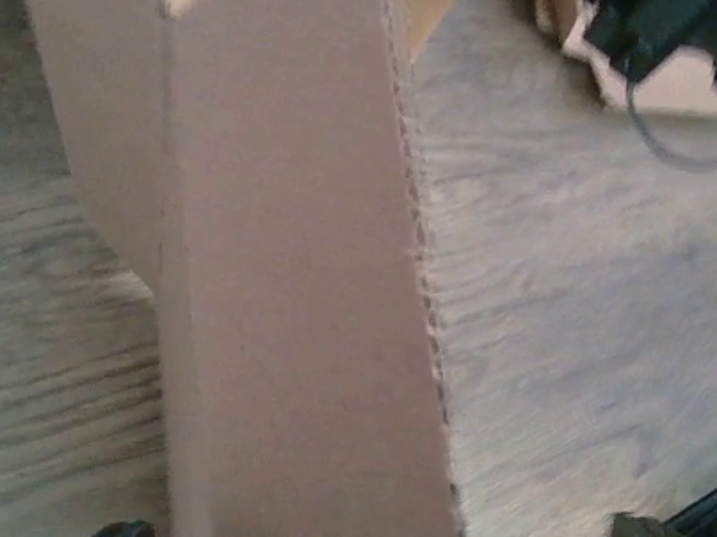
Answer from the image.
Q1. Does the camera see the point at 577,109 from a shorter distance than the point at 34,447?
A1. Nope

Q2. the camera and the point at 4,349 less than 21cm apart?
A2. Nope

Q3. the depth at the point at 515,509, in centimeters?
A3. 46.9cm

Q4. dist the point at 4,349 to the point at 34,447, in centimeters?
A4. 5.1cm

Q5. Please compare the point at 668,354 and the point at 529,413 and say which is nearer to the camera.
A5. The point at 529,413

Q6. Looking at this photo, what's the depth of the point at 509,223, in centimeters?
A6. 53.4cm

